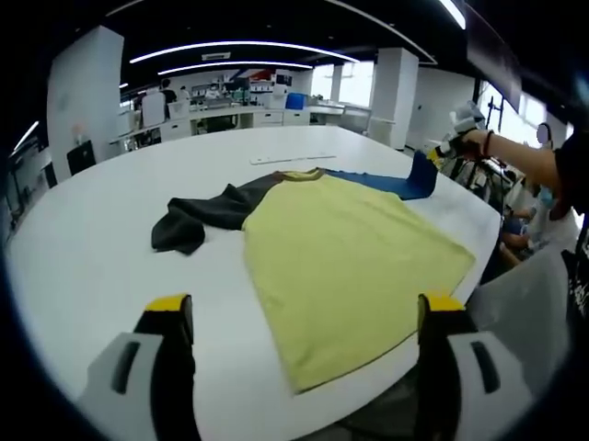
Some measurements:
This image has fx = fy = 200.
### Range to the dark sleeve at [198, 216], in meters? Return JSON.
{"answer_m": 0.296}

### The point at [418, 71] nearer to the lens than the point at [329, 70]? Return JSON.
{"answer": true}

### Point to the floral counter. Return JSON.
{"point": null}

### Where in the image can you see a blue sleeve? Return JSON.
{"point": [391, 182]}

